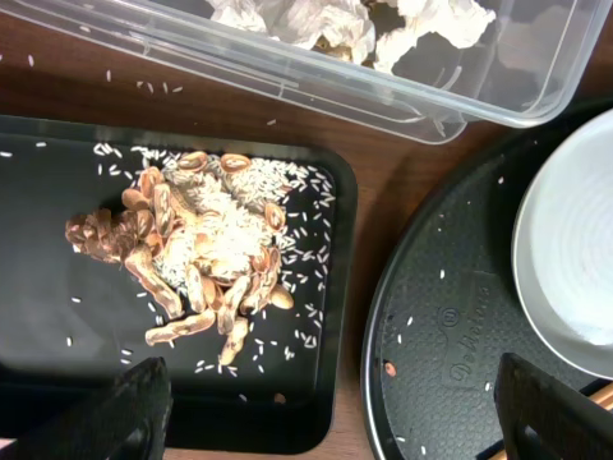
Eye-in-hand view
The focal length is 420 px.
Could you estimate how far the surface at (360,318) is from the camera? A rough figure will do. Approximately 28 centimetres.
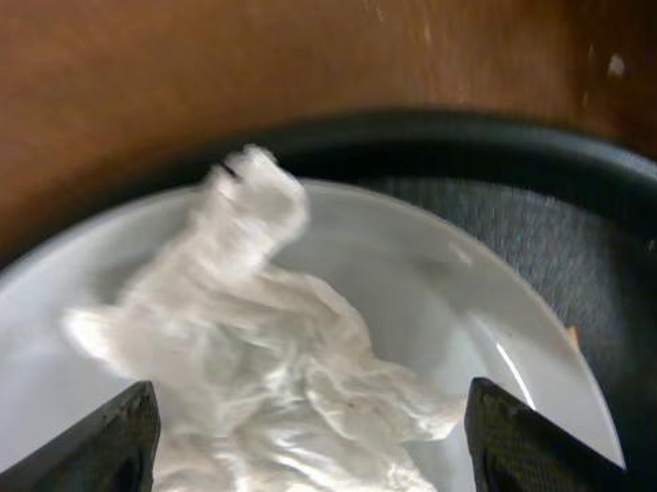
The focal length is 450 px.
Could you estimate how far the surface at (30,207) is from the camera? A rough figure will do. Approximately 12 centimetres.
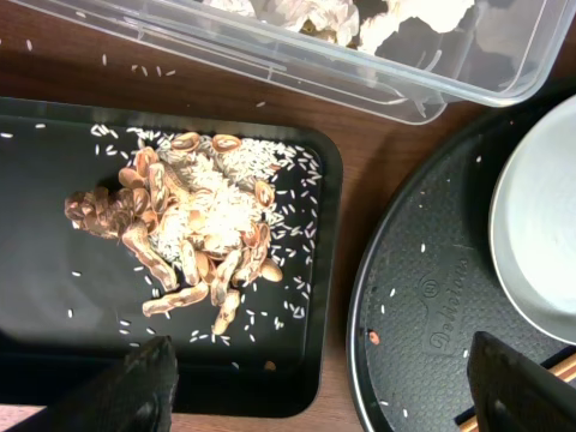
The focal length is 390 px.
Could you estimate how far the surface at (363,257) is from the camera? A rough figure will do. Approximately 26 centimetres.
